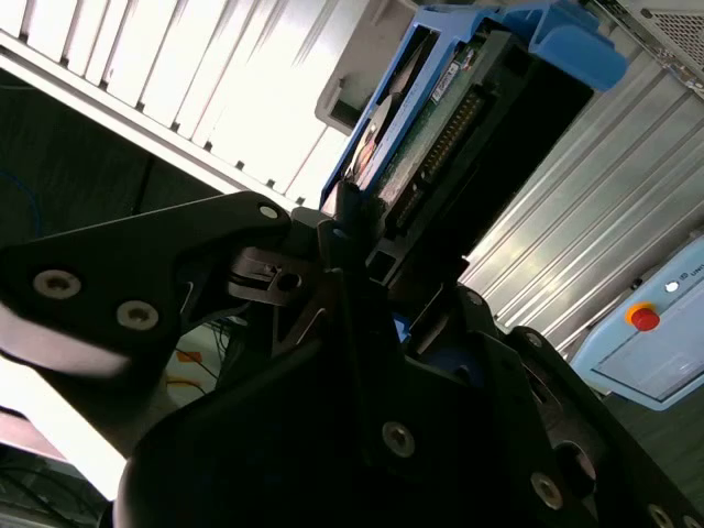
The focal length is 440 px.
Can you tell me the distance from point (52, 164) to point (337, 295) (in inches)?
62.50

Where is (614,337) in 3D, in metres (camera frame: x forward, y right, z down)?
(0.573, 0.350, 0.101)

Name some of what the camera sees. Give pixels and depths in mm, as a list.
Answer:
- disk [440, 110]: 120 mm

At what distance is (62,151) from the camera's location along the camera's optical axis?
132.2cm

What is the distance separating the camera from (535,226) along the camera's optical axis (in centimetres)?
53.5

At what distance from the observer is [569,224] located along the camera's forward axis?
1.753 feet

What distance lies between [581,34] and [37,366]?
0.395 feet

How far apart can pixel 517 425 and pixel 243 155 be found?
0.46 m

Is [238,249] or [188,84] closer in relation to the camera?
[238,249]

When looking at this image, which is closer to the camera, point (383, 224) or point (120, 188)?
point (383, 224)

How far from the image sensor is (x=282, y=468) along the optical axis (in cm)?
6.2

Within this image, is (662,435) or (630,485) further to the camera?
(662,435)

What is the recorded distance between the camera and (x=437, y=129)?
0.12 metres

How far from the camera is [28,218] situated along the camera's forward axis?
1.44m

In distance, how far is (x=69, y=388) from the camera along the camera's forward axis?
68mm

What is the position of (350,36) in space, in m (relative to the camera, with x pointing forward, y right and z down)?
(0.425, -0.001, -0.220)

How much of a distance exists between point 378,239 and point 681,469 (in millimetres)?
2821

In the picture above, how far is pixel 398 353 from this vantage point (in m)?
0.09
